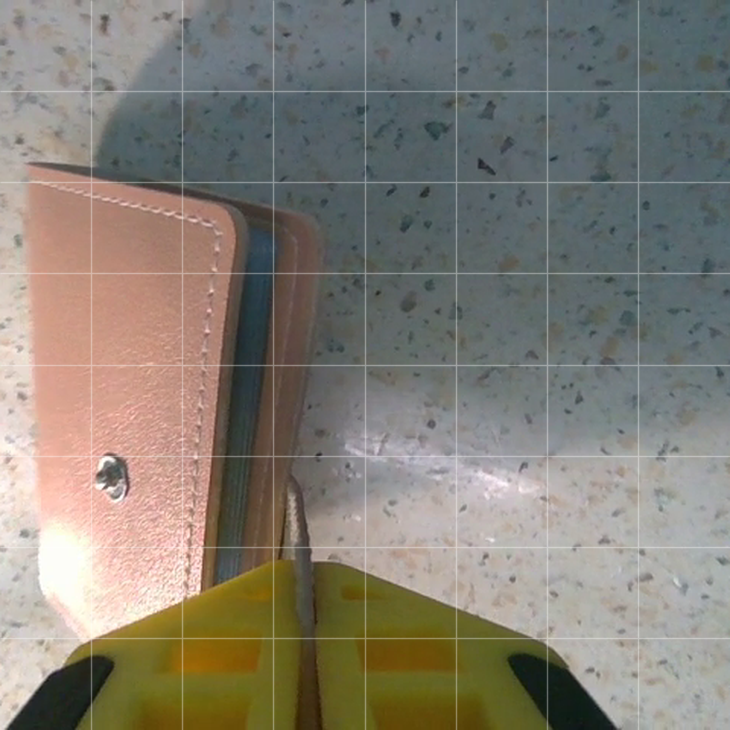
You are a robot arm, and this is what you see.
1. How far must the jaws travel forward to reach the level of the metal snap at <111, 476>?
Approx. 0.020 m
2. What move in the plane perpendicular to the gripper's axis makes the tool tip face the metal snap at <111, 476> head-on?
Left by 0.035 m / up by 0.007 m
